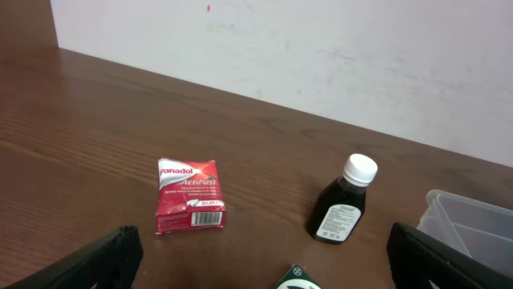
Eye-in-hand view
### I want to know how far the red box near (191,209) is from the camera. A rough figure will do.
Roughly 26 cm.

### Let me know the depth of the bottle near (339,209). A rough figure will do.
Roughly 28 cm.

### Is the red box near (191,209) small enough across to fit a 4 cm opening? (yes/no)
No.

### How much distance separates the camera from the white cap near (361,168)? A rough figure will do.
Roughly 25 cm.

